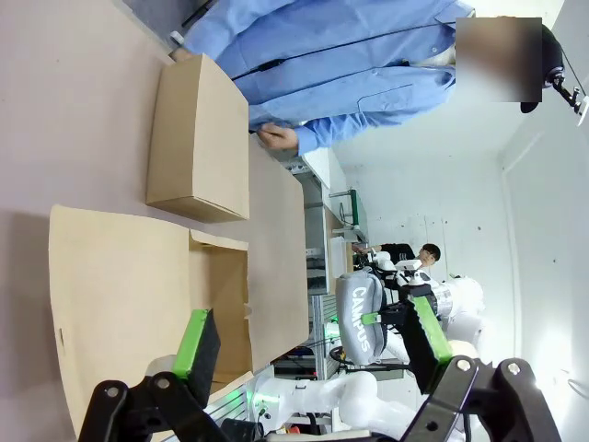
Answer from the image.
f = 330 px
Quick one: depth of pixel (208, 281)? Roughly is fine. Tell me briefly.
In camera coordinates, pixel (208, 281) has a depth of 60 cm.

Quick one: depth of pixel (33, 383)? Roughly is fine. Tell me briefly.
In camera coordinates, pixel (33, 383) has a depth of 24 cm.

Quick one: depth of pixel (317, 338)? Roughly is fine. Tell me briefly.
In camera coordinates, pixel (317, 338) has a depth of 208 cm.

